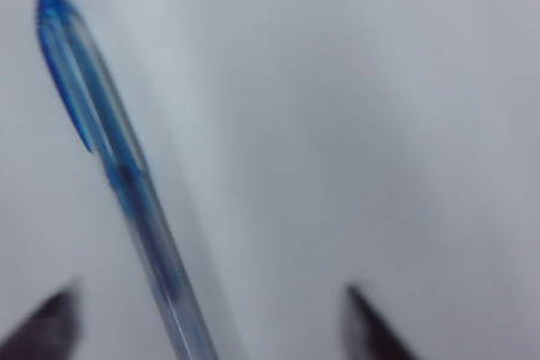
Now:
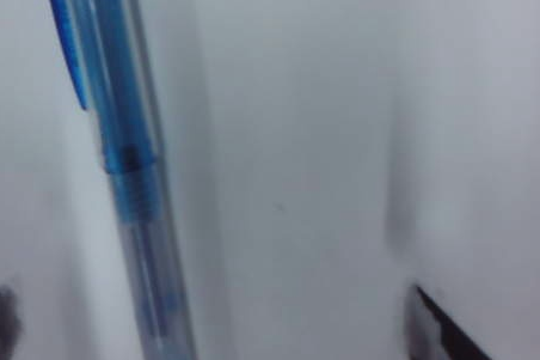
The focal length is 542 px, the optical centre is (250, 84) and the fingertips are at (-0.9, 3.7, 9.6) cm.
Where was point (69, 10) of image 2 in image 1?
[68, 87]
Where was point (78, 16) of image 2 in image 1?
[74, 90]
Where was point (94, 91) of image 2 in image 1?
[94, 137]
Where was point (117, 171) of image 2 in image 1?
[118, 185]
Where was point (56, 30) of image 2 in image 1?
[63, 102]
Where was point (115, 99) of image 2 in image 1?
[107, 138]
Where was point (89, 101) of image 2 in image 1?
[91, 145]
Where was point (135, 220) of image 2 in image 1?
[138, 218]
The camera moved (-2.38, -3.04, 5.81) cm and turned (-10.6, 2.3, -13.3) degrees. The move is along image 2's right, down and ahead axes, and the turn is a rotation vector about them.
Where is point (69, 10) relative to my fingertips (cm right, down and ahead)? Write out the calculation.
Same point in image 1: (68, 87)
Lens distortion: small
Without the rotation = (68, 87) rotated by (10.6, -2.3, 13.3) degrees = (55, -61)
Shift in y = -61 − 10 = -71 px
Pixels from centre = -61 − 84 = -145 px
Depth = (focal length × move down − pixels from centre × move ahead) / shift = (542 × (-3.04) − (-145) × 5.81) / (-71) = (-1647.68 − (-842.45)) / (-71) = -805.23 / (-71) = 11.3 cm
Right of the camera = (x − centre x) × depth / focal length = (69 − 250) × 11.3 / 542 = -3.8 cm
Down from the camera = (y − centre y) × depth / focal length = (10 − 84) × 11.3 / 542 = -1.5 cm
From the fingertips = (right, down, depth) − fingertips = (-3.8, -1.5, 11.3) − (-0.9, 3.7, 9.6) = (-2.9, -5.2, 1.7) cm
Between the fingers? no
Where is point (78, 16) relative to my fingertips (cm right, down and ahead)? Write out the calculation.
Same point in image 1: (74, 90)
Lens distortion: small
Without the rotation = (74, 90) rotated by (10.6, -2.3, 13.3) degrees = (61, -56)
Shift in y = -56 − 16 = -72 px
Pixels from centre = -56 − 84 = -140 px
Depth = (focal length × move down − pixels from centre × move ahead) / shift = (542 × (-3.04) − (-140) × 5.81) / (-72) = (-1647.68 − (-813.4)) / (-72) = -834.28 / (-72) = 11.6 cm
Right of the camera = (x − centre x) × depth / focal length = (78 − 250) × 11.6 / 542 = -3.7 cm
Down from the camera = (y − centre y) × depth / focal length = (16 − 84) × 11.6 / 542 = -1.5 cm
From the fingertips = (right, down, depth) − fingertips = (-3.7, -1.5, 11.6) − (-0.9, 3.7, 9.6) = (-2.8, -5.2, 2.0) cm
Between the fingers? no
